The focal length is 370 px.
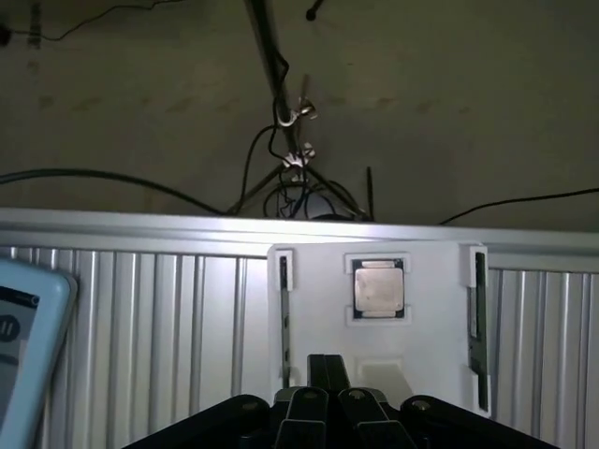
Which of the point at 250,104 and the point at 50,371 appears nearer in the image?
the point at 50,371

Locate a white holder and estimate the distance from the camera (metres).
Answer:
[430, 281], 0.334 metres

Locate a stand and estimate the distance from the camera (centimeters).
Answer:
(280, 94), 41.0 centimeters

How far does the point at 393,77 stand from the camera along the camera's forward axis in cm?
123.7

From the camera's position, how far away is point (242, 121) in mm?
1238

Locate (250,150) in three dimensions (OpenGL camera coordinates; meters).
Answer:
(-0.161, 0.263, -1.229)

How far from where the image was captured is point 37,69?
4.136 ft

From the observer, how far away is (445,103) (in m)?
1.228

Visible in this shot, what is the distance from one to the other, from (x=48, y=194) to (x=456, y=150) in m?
1.379

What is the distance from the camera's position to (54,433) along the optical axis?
34.8 cm

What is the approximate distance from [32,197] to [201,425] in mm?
1456

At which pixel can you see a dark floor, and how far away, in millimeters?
(488, 103), 1225 millimeters

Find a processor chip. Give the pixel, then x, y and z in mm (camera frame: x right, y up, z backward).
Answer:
[379,288], at (70, -52, -321)

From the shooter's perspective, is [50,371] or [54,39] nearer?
[50,371]

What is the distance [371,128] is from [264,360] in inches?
40.52

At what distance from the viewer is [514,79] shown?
1229 millimetres

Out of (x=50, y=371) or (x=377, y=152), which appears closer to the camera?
(x=50, y=371)

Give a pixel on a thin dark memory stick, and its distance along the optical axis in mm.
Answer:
[284, 312], 320 mm

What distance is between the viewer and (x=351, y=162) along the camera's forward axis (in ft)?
3.994

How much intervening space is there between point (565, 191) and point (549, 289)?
108.8 centimetres

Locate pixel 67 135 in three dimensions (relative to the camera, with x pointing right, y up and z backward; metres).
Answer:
(-0.789, 0.321, -1.246)

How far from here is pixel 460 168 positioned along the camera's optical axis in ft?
3.965
